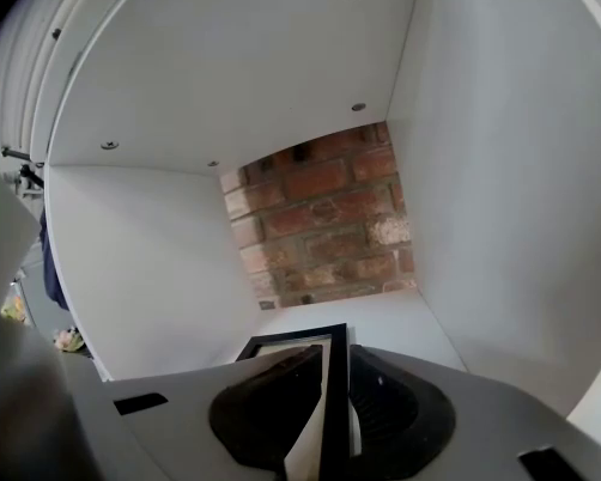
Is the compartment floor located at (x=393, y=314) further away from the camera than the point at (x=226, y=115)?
Yep.

